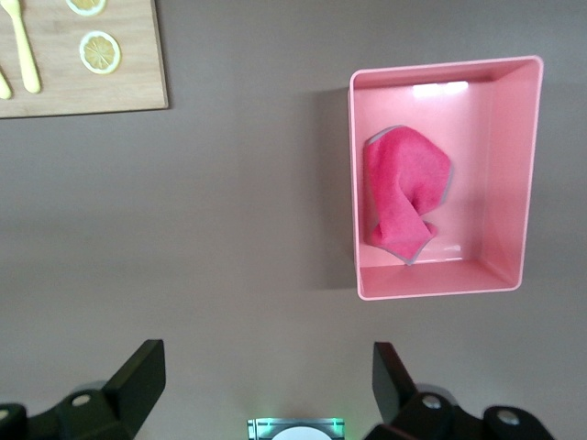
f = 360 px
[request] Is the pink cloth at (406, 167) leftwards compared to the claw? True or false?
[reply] False.
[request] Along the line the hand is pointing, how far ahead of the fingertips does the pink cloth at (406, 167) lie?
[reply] Around 39.2 cm.
